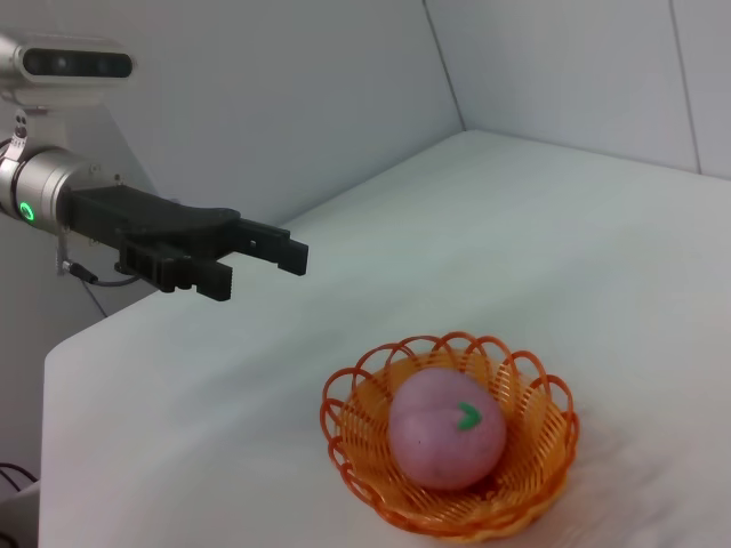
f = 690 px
Input: Depth to the basket at x=532, y=446, please.
(A) 4.2 centimetres
(B) 8.8 centimetres
(C) 38.6 centimetres
(D) 18.4 centimetres
Output: C
Input: Range to the peach at x=446, y=429?
(A) 15.7 centimetres
(B) 24.2 centimetres
(C) 37.4 centimetres
Output: C
Input: Does the point at x=165, y=142 lie beyond 34 centimetres of the camera?
(A) No
(B) Yes
Output: B
Input: How far is the point at x=624, y=167 from me, looking through this camera?
(A) 24.9 centimetres
(B) 40.5 centimetres
(C) 107.3 centimetres
(D) 65.9 centimetres
Output: D
Input: What's the z-distance of the point at x=535, y=21 from the camera?
(A) 69.4 centimetres
(B) 42.6 centimetres
Output: A
